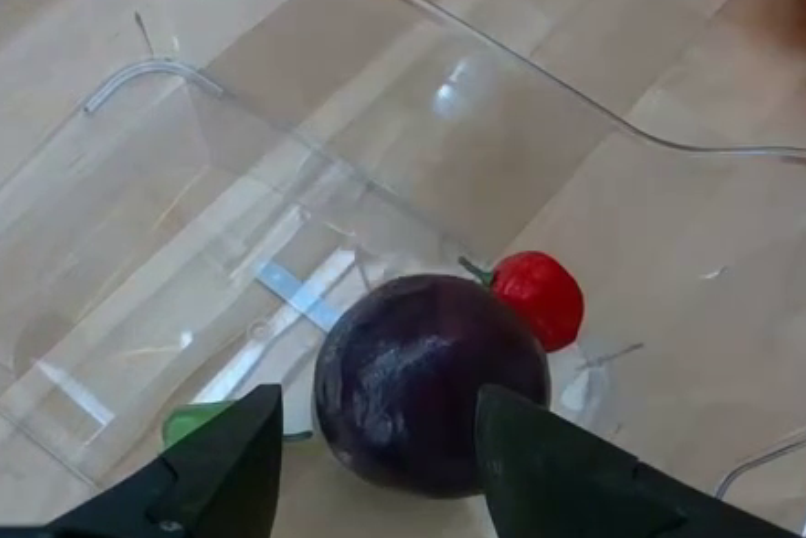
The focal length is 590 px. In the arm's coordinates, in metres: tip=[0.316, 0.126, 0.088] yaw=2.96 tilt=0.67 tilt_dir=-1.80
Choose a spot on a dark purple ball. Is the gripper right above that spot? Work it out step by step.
Dark purple ball: pixel (432, 388)
Spot straight below the gripper: (364, 438)
Gap right in the image ≈ 0.016 m
Gap up in the image ≈ 0.011 m
Image right, in the arm's axes = (cos(yaw), sin(yaw)) = (cos(2.96), sin(2.96)) = (-0.984, 0.181)
Image up, in the arm's axes = (-sin(yaw), cos(yaw)) = (-0.181, -0.984)
Move = gap right * image right + gap up * image up = 0.016 * (-0.984, 0.181) + 0.011 * (-0.181, -0.984) = (-0.018, -0.008) m
Goal = tip + move = (0.316, 0.126) + (-0.018, -0.008) = (0.298, 0.118) m
Length of the move = sqrt((-0.018)^2 + (-0.008)^2) = 0.01970 m
Lined up (within 0.02 m)? 0.01970 < 0.02, so yes
